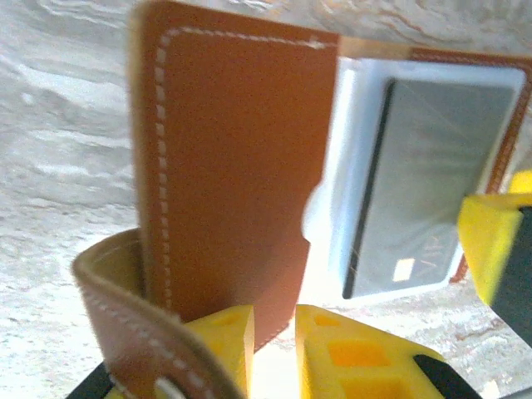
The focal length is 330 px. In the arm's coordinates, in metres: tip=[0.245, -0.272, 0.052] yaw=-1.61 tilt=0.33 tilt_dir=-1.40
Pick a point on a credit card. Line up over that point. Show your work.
Credit card: at (432, 184)
Spot straight below the gripper: (259, 291)
Gap right in the picture ≈ 0.069 m
Gap up in the picture ≈ 0.027 m
Picture right, in the arm's axes = (cos(yaw), sin(yaw)) = (cos(-1.61), sin(-1.61)) = (-0.039, -0.999)
Picture up, in the arm's axes = (-sin(yaw), cos(yaw)) = (0.999, -0.039)
Move = gap right × picture right + gap up × picture up = 0.069 × (-0.039, -0.999) + 0.027 × (0.999, -0.039) = (0.024, -0.070) m
New position = tip + move = (0.245, -0.272) + (0.024, -0.070) = (0.269, -0.342) m
Length of the move = √(0.024² + (-0.070)²) = 0.074 m
Already lined up (within 0.02 m)? 0.074 ≥ 0.02, so no
